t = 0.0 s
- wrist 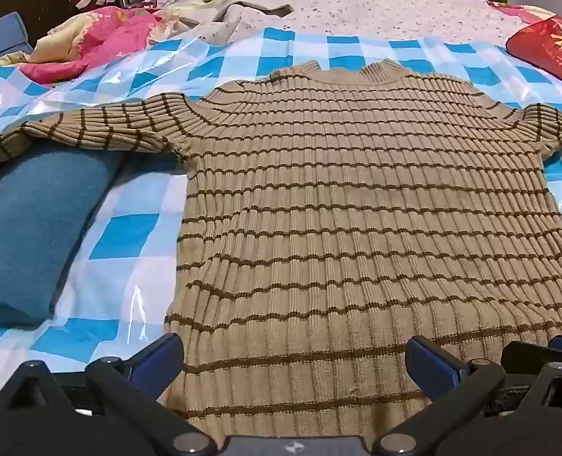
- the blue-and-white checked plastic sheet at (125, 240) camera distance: 0.294 m
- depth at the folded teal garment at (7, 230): 0.229 m
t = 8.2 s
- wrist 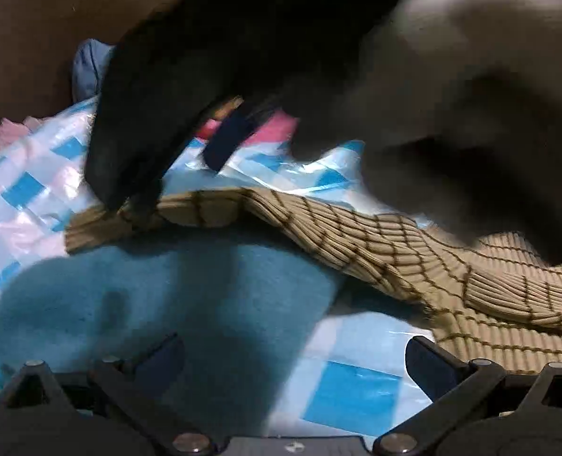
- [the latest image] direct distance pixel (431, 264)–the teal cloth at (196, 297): 0.212 m
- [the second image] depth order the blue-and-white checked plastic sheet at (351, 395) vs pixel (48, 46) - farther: pixel (48, 46)
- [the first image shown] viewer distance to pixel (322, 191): 0.298 m
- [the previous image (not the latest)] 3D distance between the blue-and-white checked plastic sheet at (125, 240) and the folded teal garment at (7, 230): 0.111 m
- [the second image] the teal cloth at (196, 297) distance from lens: 0.202 m
